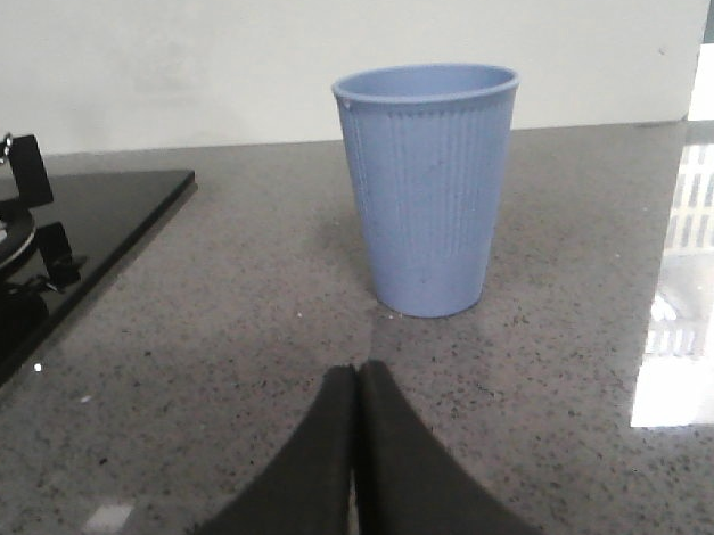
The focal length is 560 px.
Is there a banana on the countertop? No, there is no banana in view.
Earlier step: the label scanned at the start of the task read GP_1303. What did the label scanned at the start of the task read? GP_1303
Tell me the distance between the camera and the surface at (x=665, y=345). about 9.7 inches
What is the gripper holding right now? Nothing
Can you tell if the pale blue ribbed cup near (x=427, y=192) is more than 6 inches away from the camera? yep
what depth is the surface at (x=338, y=363) at about 9.8 inches
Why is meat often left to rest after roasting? Resting lets the juices settle back through the meat, so less runs out when it is cut.
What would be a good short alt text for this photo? A pale blue ribbed cup stands on a speckled countertop.
Any idea how far the surface at (x=338, y=363) is from the pale blue ribbed cup near (x=427, y=192)? about 3.3 inches
